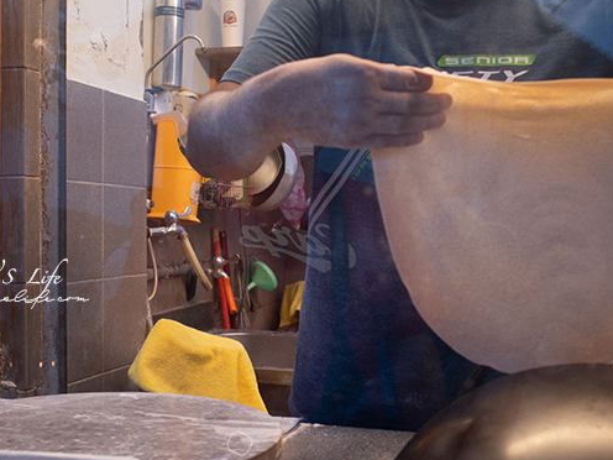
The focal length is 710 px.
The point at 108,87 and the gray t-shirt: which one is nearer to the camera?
gray t-shirt

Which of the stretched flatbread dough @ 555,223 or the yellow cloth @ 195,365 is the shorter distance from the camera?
stretched flatbread dough

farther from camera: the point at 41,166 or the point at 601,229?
point at 41,166

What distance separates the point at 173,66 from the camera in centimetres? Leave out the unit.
112.1

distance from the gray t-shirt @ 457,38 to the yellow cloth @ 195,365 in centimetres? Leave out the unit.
65.5

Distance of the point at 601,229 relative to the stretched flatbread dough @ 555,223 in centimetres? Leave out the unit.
5.5

